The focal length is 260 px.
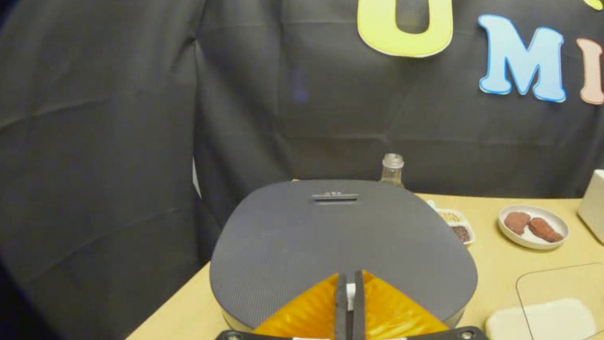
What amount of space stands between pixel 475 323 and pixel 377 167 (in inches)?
23.42

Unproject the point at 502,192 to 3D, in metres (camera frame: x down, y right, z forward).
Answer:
(0.111, 0.683, 0.681)

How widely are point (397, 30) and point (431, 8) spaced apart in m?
0.14

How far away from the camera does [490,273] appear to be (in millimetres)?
332

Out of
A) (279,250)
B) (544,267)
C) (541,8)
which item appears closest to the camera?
(279,250)

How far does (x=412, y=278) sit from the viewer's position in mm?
156

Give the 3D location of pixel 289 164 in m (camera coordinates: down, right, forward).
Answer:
(-0.020, -0.042, 0.843)

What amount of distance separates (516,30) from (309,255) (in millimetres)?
916

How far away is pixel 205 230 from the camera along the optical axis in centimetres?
95.4

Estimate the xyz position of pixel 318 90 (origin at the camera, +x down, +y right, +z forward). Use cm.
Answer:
(-26.4, 4.3, 71.9)

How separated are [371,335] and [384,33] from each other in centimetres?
76.1

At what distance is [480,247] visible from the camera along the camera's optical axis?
41.0 centimetres

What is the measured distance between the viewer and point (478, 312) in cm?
25.7

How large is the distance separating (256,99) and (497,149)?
813 mm

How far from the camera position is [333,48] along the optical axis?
659 millimetres

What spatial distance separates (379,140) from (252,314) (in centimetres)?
68.1

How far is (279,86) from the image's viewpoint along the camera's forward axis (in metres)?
0.75

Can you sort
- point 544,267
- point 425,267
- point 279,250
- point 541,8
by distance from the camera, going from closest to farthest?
point 425,267
point 279,250
point 544,267
point 541,8

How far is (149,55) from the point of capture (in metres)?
0.61

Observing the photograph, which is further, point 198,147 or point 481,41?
point 198,147

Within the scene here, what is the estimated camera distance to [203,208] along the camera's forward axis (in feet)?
3.12

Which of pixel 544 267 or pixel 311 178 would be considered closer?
pixel 544 267

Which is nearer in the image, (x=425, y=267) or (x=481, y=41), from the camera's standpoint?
(x=425, y=267)
